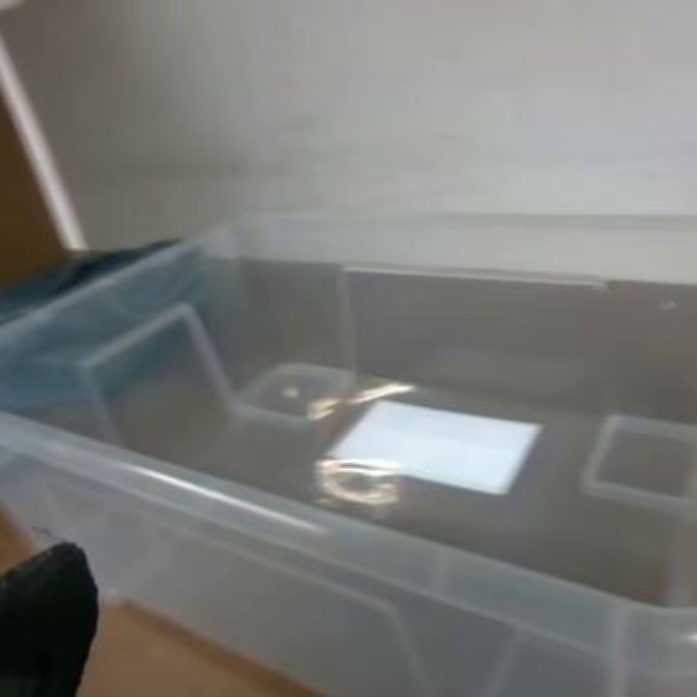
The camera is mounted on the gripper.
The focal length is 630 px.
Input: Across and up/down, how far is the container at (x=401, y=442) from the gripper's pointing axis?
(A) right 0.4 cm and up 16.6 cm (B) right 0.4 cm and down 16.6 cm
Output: B
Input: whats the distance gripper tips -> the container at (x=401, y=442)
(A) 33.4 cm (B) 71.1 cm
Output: A
